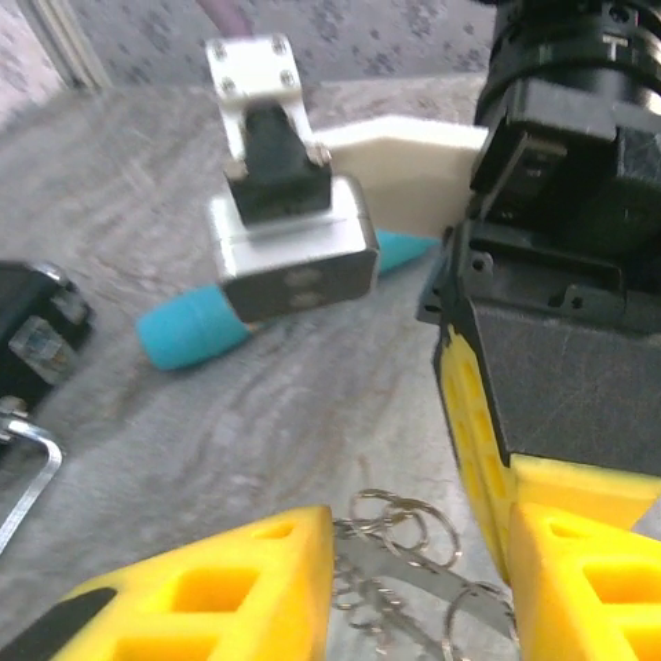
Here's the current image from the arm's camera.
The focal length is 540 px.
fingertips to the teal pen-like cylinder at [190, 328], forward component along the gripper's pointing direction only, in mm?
The teal pen-like cylinder at [190, 328] is 232 millimeters ahead.
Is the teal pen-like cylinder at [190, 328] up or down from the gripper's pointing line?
In the gripper's own frame, the vertical direction toward the teal pen-like cylinder at [190, 328] is down.
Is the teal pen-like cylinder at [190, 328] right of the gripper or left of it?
Left!
